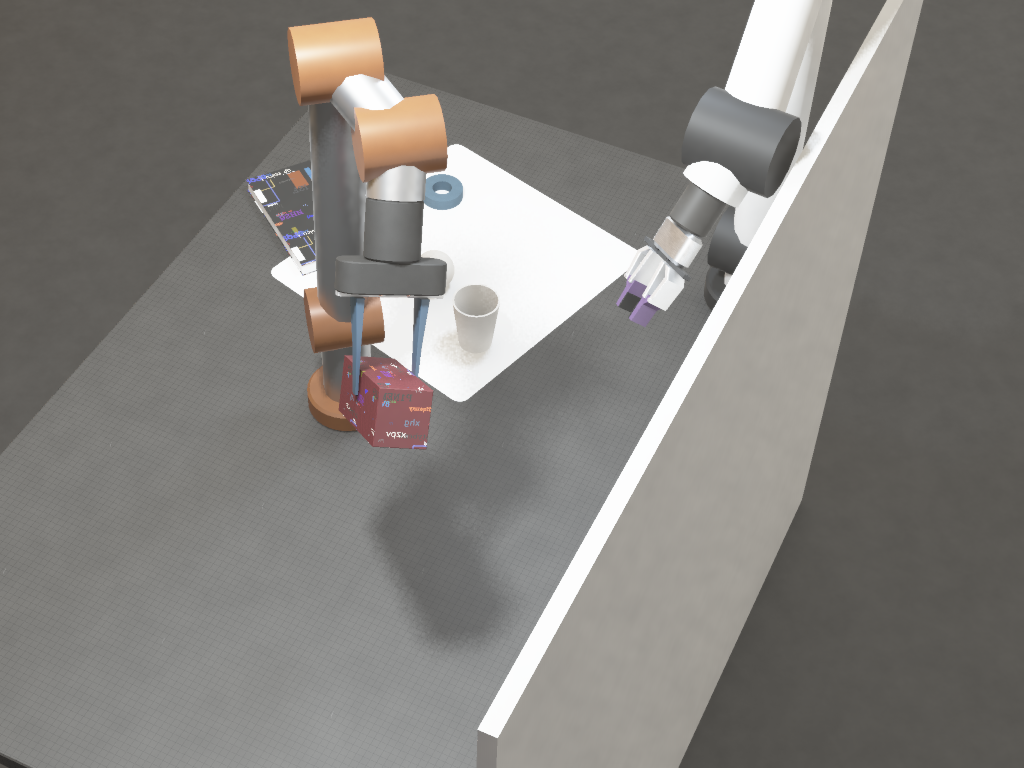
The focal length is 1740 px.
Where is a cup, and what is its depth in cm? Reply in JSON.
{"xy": [475, 316], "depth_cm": 255.9}
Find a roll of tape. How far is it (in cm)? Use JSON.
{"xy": [446, 198], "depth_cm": 283.8}
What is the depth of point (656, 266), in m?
2.20
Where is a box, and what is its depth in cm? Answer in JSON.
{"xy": [386, 403], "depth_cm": 200.7}
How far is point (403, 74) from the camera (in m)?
4.26
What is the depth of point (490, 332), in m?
2.60
